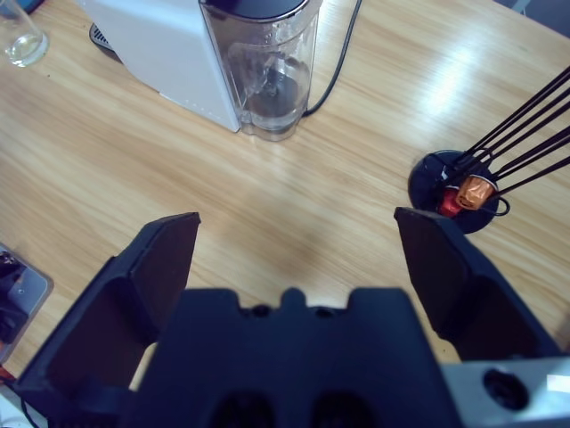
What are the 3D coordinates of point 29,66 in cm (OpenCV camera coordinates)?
(-39.9, -24.3, 38.1)

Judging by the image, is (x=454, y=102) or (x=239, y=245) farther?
(x=454, y=102)

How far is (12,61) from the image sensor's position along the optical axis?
381 millimetres

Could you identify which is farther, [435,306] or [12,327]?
[12,327]

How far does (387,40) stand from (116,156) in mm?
421

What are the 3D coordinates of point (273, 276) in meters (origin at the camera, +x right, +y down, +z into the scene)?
(-0.022, 0.059, 0.314)

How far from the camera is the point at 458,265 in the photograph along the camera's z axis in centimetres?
7.8

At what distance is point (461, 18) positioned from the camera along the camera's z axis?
1.330ft

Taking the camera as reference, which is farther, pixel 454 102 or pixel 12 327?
pixel 454 102

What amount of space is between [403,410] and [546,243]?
42.0cm

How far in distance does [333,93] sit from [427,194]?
190 mm

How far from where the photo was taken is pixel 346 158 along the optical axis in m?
0.350

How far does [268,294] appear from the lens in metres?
0.309

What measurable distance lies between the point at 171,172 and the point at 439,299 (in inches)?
13.44

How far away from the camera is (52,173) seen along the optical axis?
1.118ft

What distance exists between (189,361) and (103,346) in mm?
39

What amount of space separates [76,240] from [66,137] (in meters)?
0.147

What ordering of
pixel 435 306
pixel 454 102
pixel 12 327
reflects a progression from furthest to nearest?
pixel 454 102 → pixel 12 327 → pixel 435 306

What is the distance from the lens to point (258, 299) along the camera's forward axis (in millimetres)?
308

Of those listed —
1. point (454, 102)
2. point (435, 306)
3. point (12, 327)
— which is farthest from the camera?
point (454, 102)

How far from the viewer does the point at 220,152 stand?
13.78 inches

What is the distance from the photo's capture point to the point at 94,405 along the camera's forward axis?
0.051 m

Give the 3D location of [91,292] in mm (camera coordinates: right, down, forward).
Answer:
(-51, 17, 66)
